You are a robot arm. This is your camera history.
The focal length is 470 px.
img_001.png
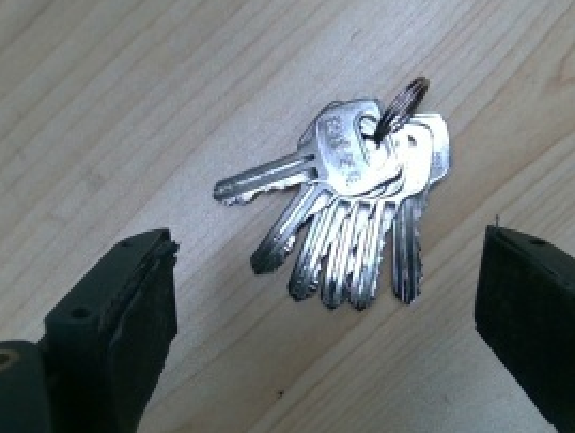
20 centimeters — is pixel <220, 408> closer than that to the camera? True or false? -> True.
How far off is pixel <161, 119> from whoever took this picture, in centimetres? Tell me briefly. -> 13.5 centimeters or so.
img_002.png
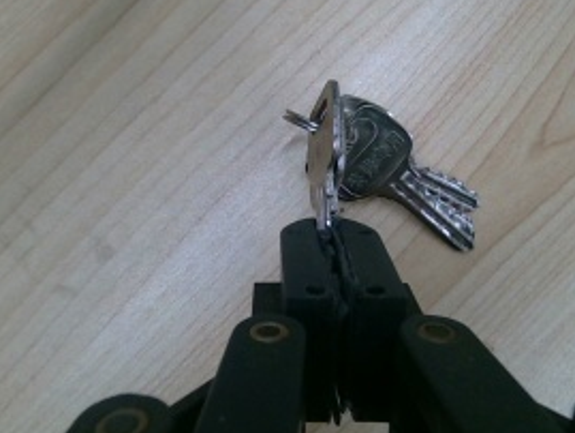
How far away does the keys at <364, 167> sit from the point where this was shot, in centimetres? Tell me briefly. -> Roughly 12.3 centimeters.
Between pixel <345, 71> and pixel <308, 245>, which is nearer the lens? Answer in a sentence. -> It looks like pixel <308, 245> is nearer.
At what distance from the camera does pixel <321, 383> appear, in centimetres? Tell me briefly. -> About 8.1 centimeters from the camera.
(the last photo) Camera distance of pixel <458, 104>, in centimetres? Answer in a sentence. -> It's 14.1 centimeters away.
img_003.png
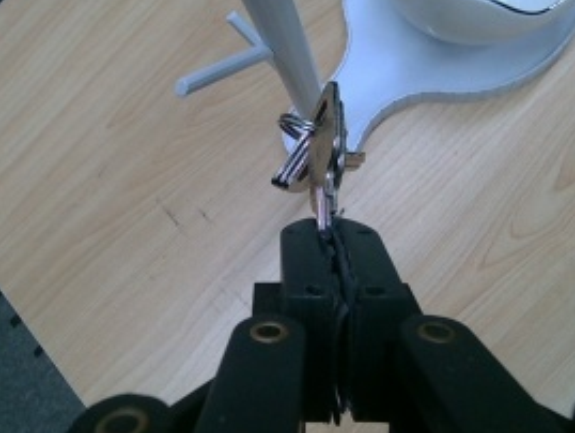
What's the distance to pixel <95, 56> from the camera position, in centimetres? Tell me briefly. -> About 40.3 centimeters.
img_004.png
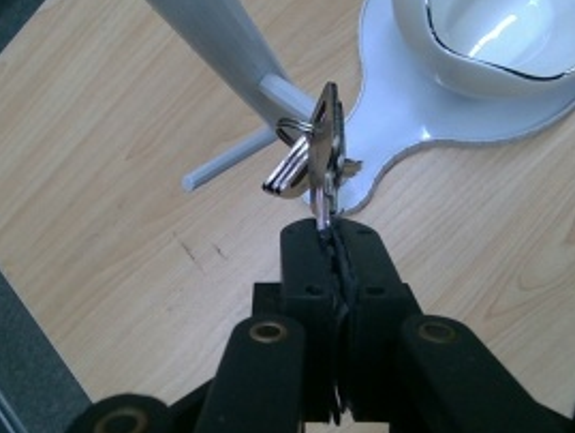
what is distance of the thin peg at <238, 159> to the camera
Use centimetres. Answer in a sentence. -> The thin peg at <238, 159> sits about 21.5 centimeters away.
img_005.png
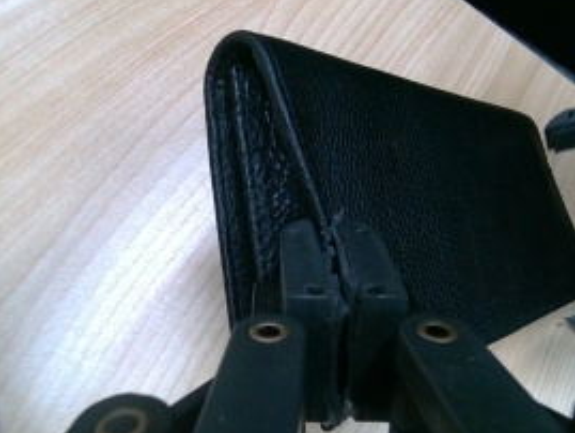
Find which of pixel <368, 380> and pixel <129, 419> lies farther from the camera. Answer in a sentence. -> The farther one is pixel <368, 380>.
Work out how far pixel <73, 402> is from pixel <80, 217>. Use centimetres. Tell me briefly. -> Somewhere around 6.7 centimeters.
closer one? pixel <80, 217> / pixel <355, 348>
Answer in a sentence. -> The closer one is pixel <355, 348>.
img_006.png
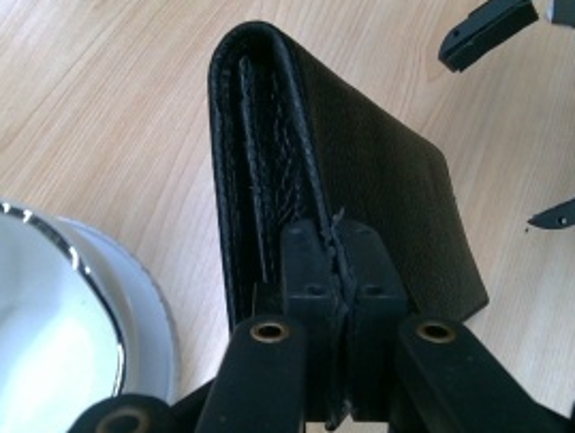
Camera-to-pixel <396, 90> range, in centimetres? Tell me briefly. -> About 30.1 centimeters.
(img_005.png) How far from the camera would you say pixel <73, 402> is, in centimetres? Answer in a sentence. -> Its depth is about 15.4 centimeters.
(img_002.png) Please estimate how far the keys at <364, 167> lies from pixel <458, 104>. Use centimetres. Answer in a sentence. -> It's about 4.2 centimeters.
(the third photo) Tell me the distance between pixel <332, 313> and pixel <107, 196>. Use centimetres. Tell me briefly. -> approx 33.3 centimeters
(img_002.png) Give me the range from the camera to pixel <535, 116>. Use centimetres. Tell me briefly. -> About 14.0 centimeters from the camera.
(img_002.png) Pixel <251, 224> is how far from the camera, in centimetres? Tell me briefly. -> 13.8 centimeters from the camera.
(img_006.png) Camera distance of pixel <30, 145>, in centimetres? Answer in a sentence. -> Pixel <30, 145> sits about 27.9 centimeters away.
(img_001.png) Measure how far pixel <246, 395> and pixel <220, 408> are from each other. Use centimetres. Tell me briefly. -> 0.8 centimeters
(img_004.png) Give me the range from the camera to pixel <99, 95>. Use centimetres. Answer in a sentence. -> It's about 41.3 centimeters away.
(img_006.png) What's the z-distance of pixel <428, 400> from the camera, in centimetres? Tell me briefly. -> Close to 6.2 centimeters.
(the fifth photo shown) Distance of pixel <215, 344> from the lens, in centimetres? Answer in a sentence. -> The camera is 17.3 centimeters from pixel <215, 344>.
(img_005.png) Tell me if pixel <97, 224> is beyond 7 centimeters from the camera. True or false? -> True.
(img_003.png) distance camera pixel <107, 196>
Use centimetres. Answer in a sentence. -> The depth is 37.5 centimeters.
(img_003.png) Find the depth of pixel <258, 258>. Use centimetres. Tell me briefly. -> About 34.2 centimeters.
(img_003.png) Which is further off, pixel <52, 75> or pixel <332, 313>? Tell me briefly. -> Farther: pixel <52, 75>
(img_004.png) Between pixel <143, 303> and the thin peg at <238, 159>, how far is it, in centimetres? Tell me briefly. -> roughly 21.3 centimeters
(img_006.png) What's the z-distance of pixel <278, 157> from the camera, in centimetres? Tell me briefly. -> Approximately 12.3 centimeters.
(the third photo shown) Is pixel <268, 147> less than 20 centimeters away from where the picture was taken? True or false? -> False.
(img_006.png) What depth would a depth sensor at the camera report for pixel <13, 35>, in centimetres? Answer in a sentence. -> The depth is 30.2 centimeters.
